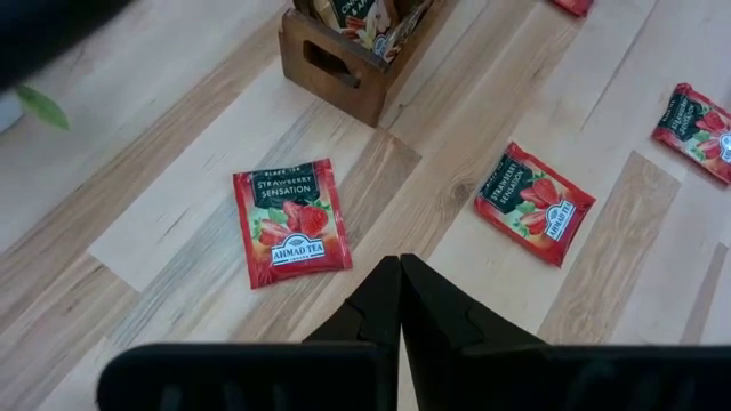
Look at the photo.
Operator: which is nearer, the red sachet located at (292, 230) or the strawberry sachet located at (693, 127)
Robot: The red sachet is closer.
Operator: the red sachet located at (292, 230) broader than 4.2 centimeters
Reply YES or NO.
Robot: YES.
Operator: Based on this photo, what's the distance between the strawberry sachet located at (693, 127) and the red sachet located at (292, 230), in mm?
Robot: Just about 332 millimeters.
